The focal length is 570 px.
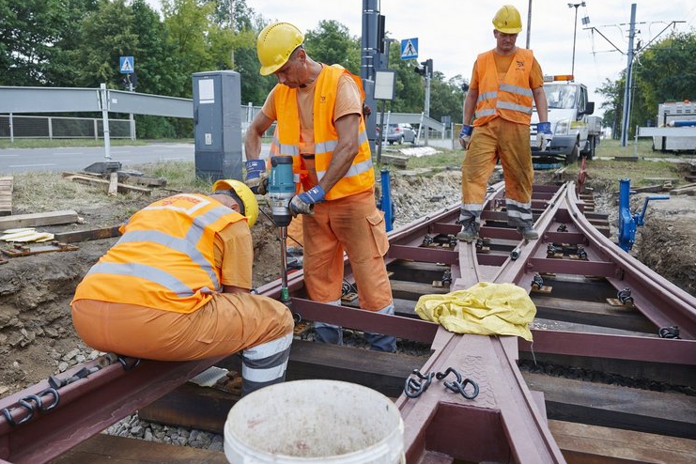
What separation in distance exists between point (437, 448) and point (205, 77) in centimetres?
782

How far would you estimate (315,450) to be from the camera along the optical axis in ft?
5.07

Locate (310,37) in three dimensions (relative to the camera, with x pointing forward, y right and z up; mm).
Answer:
(55225, -3693, 19058)

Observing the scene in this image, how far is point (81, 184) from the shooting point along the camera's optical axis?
7.88m

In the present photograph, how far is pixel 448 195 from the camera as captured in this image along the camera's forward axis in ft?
40.9

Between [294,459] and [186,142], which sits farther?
[186,142]

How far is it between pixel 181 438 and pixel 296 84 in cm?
206

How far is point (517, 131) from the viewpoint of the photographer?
17.5ft

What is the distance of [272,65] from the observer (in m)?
3.17

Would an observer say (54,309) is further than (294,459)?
Yes

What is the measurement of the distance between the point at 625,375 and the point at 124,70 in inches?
419

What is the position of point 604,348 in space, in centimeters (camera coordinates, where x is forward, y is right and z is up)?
(300, 129, -58)

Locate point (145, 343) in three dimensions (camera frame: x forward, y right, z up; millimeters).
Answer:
(2347, -840, -459)

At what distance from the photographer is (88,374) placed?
232 centimetres

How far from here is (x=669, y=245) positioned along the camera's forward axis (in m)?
6.48

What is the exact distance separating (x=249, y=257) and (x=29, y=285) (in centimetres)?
245

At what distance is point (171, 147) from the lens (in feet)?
66.6

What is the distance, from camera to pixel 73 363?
4.03 meters

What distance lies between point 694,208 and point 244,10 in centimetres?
6268

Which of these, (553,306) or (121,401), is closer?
(121,401)

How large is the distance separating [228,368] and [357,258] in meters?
1.01

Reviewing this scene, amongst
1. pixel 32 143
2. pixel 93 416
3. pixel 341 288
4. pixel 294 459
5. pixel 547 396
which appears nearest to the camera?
pixel 294 459

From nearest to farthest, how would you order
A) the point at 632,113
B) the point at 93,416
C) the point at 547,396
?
1. the point at 93,416
2. the point at 547,396
3. the point at 632,113
